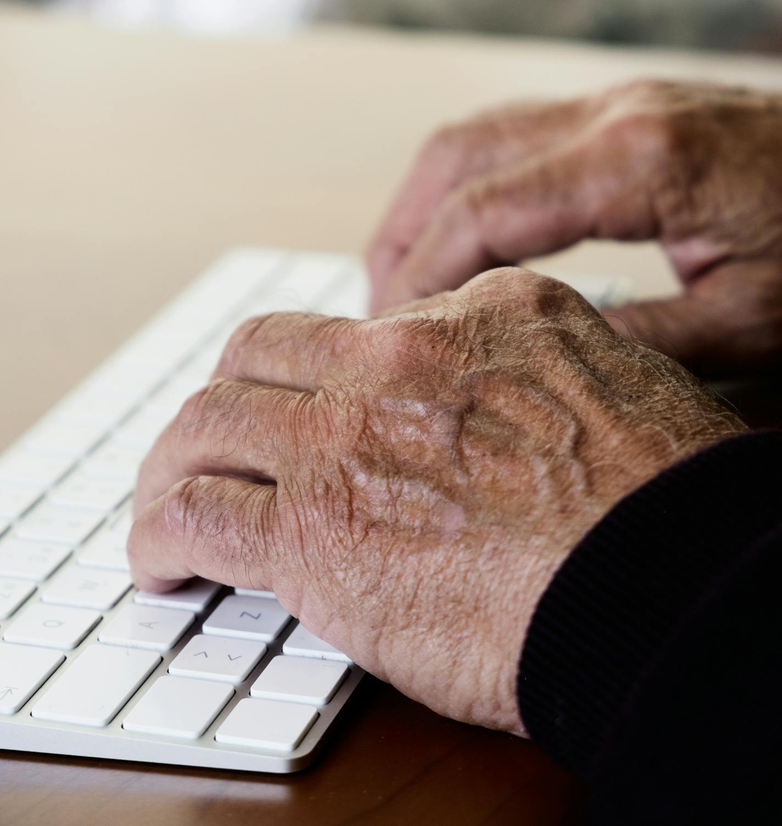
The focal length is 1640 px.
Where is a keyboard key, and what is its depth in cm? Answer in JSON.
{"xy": [95, 686], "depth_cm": 29.5}
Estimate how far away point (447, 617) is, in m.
0.290
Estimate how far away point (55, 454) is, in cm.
37.9
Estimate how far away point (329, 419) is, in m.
0.311
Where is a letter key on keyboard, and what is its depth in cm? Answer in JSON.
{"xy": [247, 618], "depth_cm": 31.3}
